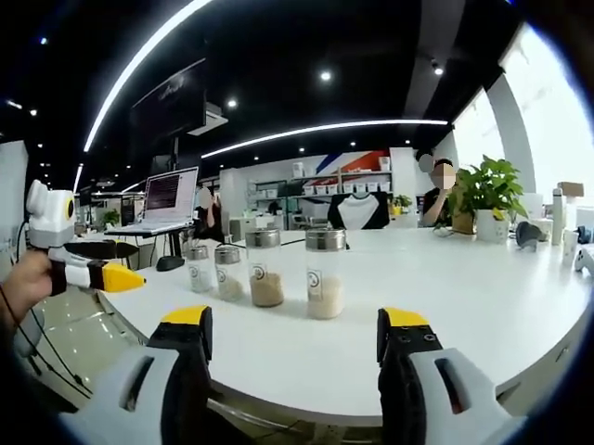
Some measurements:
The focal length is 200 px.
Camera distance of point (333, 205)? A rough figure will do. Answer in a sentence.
I'd estimate 5 ft.
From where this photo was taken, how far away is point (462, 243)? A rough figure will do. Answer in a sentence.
I'd estimate 2 ft.
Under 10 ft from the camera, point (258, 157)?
no
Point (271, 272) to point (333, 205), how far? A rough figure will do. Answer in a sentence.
They're about 4 ft apart.
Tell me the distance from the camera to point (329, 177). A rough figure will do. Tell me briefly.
Maybe 18 ft.
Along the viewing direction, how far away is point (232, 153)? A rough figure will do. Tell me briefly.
Around 17 ft.
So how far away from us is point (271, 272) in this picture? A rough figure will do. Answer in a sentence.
It's 1 ft away.
